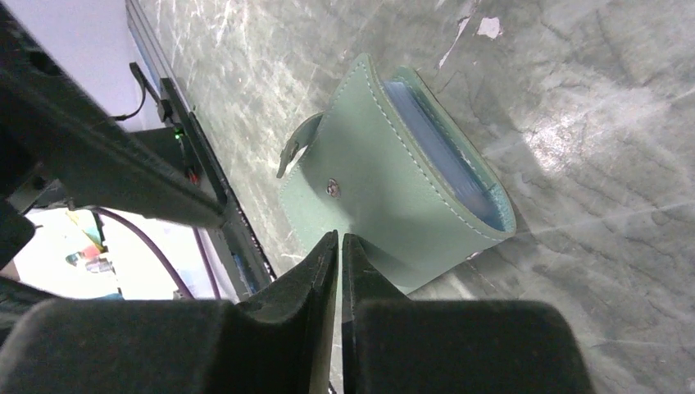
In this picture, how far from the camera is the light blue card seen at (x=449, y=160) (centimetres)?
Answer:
About 11.8 centimetres.
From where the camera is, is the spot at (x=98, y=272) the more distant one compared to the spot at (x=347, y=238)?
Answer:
Yep.
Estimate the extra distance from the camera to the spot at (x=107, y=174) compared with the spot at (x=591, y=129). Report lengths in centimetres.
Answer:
By about 4.1 centimetres.
